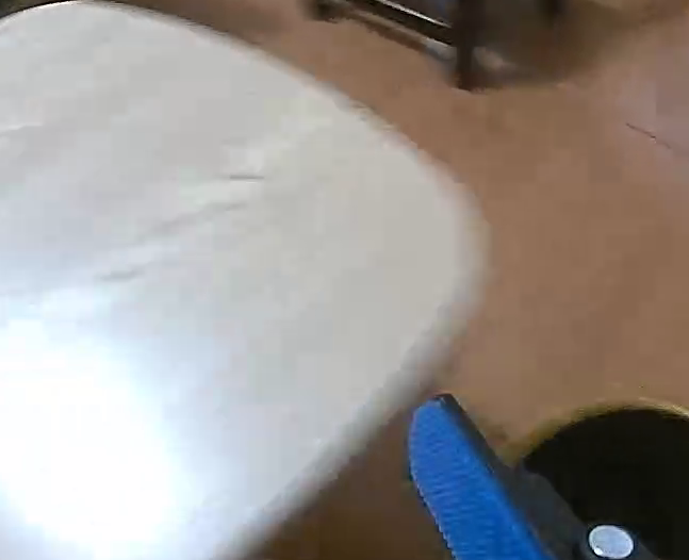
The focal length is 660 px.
**Question:** Tell me how far into the scene the surface at (457, 506) sits, measured from the camera. [millimetres] Answer in JSON.
**Answer:** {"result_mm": 104}

**Question:** Tell me how far into the scene the surface at (225, 120) sits, measured from the camera. [millimetres] Answer in JSON.
**Answer:** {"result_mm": 374}

**Question:** Tell me how far into the scene the surface at (581, 176) sits, measured from the camera. [millimetres] Answer in JSON.
**Answer:** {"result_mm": 925}

**Question:** Tell me how far into the scene the surface at (286, 32) sits, measured from the camera. [millimetres] Answer in JSON.
**Answer:** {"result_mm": 1231}

